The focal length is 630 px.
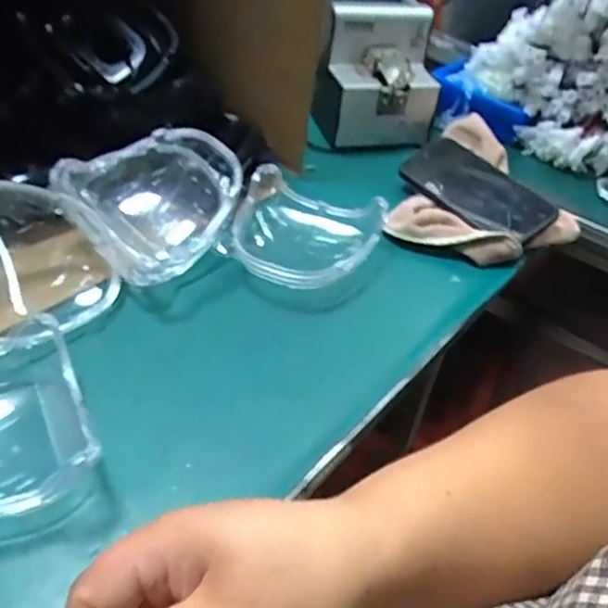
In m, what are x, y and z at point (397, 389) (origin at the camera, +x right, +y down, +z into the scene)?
(0.073, 0.067, 0.493)

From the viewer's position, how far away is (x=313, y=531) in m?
0.25

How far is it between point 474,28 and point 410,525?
0.82 meters

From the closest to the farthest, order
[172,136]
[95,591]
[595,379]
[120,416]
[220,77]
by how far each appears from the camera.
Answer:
1. [95,591]
2. [595,379]
3. [120,416]
4. [172,136]
5. [220,77]

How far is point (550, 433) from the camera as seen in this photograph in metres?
0.33

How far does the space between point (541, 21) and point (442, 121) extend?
0.519 ft

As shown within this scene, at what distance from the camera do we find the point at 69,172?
544 millimetres

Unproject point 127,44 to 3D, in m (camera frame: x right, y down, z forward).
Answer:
(-0.175, -0.258, 0.622)

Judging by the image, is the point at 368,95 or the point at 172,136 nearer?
the point at 172,136

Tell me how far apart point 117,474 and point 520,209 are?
0.45m

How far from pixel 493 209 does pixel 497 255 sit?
62mm

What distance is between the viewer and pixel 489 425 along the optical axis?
0.34 meters

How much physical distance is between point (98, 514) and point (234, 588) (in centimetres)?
19.9

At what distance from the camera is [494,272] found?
0.59m

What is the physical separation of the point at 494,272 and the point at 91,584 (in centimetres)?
46.0

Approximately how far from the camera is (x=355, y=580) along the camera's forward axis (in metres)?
0.24

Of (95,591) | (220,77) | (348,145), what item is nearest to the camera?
(95,591)

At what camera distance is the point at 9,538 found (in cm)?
37.8

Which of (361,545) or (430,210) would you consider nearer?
(361,545)

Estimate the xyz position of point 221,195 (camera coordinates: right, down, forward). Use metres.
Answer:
(-0.076, -0.101, 0.581)

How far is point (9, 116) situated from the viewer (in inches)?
22.89

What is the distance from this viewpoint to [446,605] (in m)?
0.28
